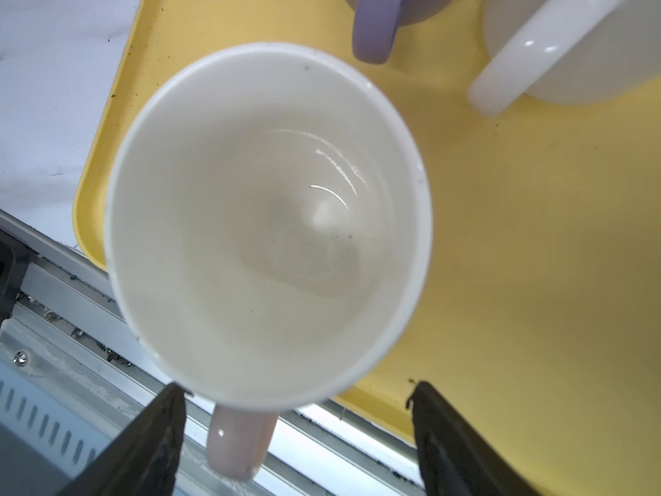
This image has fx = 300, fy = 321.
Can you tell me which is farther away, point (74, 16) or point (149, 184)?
Point (74, 16)
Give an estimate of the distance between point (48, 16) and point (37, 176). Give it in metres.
Approximately 0.108 m
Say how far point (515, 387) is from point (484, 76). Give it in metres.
Approximately 0.139 m
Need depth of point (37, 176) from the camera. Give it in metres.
Approximately 0.188 m
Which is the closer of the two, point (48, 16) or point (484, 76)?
Point (484, 76)
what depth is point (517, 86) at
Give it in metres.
Approximately 0.107 m
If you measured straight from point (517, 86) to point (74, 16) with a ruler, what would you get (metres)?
Approximately 0.271 m
